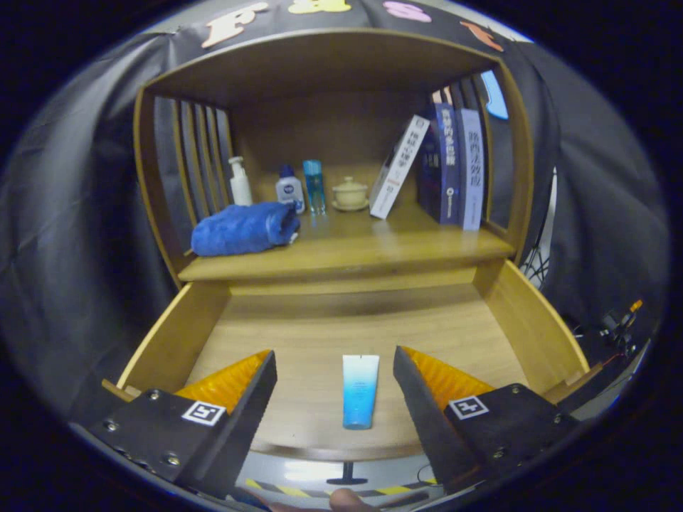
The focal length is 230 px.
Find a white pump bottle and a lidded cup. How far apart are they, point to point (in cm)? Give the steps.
White pump bottle: at (240, 182), depth ≈ 46.0 cm
Lidded cup: at (348, 193), depth ≈ 47.9 cm
Gap across the image ≈ 24.4 cm
Depth gap = 47.9 - 46.0 = 1.9 cm
Total distance = sqrt(gap across the image^2 + depth gap^2) = sqrt(24.4^2 + 1.9^2) = 24.5 cm
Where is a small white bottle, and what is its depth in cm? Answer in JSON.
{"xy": [289, 189], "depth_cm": 50.3}
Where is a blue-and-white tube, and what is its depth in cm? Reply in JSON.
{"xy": [360, 391], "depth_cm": 21.4}
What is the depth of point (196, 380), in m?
0.254
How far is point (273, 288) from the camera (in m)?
0.422
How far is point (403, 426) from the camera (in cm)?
19.0
